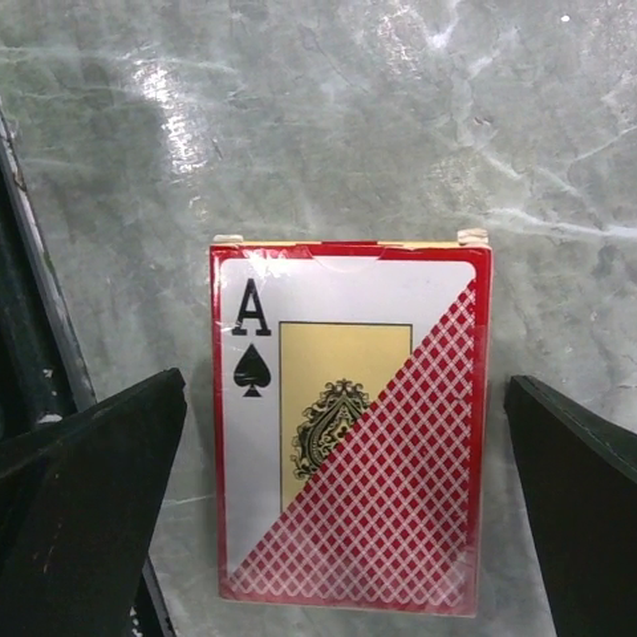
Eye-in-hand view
### Compared to 0.1 meters, is the red card deck wider?
1: Yes
2: No
2

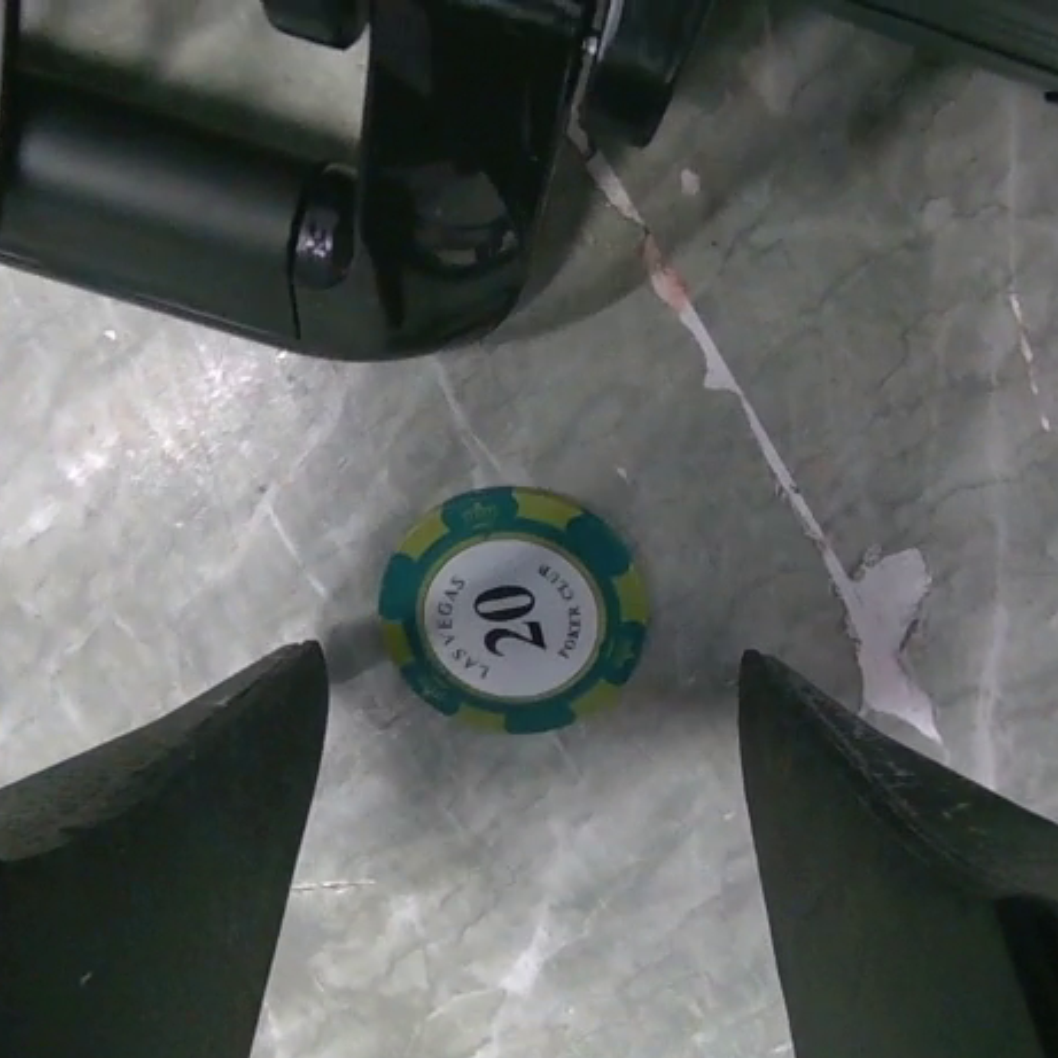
### Compared to 0.07 meters, is the green chip wider?
1: No
2: Yes
1

